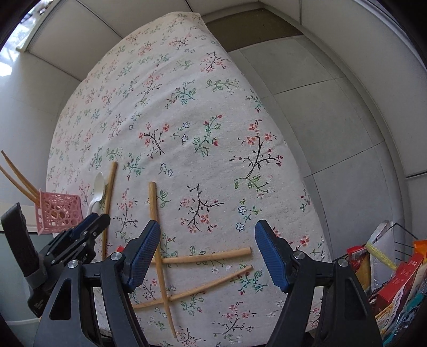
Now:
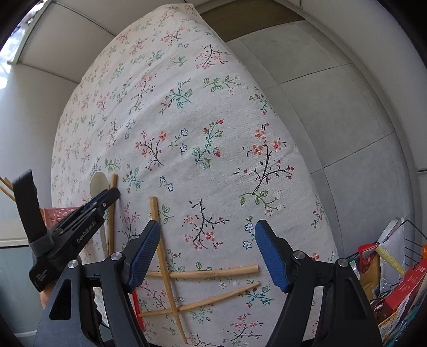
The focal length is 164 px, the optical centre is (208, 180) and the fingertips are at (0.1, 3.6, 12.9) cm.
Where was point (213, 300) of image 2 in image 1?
[205, 287]
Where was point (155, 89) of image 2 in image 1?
[162, 87]
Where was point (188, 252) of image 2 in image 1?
[182, 235]
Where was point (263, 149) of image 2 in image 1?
[256, 140]
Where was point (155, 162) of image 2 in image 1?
[157, 150]
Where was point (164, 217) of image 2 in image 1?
[161, 201]
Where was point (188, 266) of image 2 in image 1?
[182, 251]
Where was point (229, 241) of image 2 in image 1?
[223, 224]
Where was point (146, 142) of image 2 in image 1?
[150, 132]
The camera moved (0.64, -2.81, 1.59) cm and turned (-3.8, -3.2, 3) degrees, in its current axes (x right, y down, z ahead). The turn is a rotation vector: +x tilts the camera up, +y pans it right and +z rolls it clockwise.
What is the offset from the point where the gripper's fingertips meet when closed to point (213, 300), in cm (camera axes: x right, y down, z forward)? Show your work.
In image 1: (205, 287)
Lens distortion: too large to triangulate
Depth by eye ~ 15.9 cm
Right of the camera ~ 0.6 cm
Down from the camera ~ 14.4 cm
From the fingertips = (right, down, depth) - fingertips = (0.6, 14.4, 15.9) - (0.1, 3.6, 12.9) = (0.5, 10.8, 3.0) cm
Between the fingers? no
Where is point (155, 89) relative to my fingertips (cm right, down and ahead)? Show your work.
In image 1: (162, 87)
Lens distortion: too large to triangulate
Depth by eye ~ 20.5 cm
Right of the camera ~ -7.7 cm
Down from the camera ~ -13.2 cm
From the fingertips = (right, down, depth) - fingertips = (-7.7, -13.2, 20.5) - (0.1, 3.6, 12.9) = (-7.8, -16.8, 7.6) cm
Between the fingers? no
